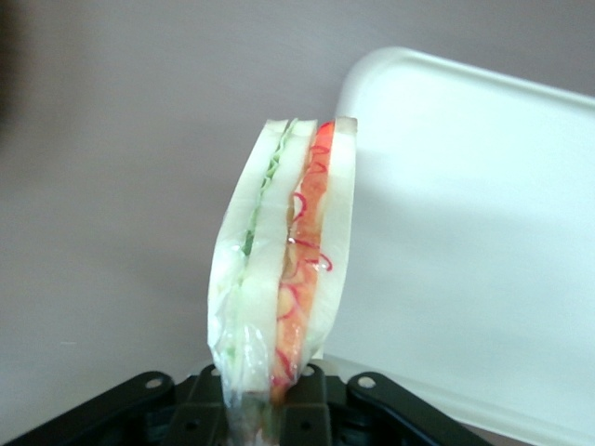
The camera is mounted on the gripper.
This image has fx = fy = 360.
depth at the spot at (386, 283) (mm) = 293
the spot at (170, 348) distance from viewpoint (mm) = 342
the spot at (519, 90) distance to camera (mm) = 241
shallower of the spot at (287, 410) and the spot at (530, 227) = spot at (287, 410)
the spot at (399, 69) range from camera (mm) = 247
distance from camera to the spot at (297, 26) (mm) = 250
